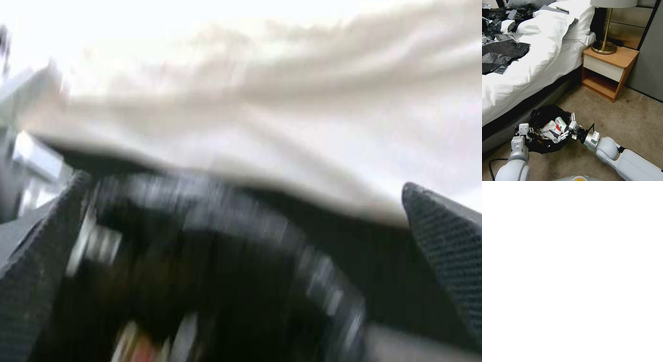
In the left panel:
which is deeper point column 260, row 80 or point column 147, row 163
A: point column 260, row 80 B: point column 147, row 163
B
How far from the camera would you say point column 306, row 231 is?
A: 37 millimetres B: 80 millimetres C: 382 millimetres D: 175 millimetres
C
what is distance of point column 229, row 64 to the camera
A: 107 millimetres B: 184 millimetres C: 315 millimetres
C
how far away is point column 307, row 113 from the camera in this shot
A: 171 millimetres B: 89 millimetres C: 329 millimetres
C
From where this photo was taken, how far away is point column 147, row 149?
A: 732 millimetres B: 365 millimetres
B
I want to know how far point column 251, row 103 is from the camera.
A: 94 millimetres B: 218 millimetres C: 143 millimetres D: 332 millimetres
D
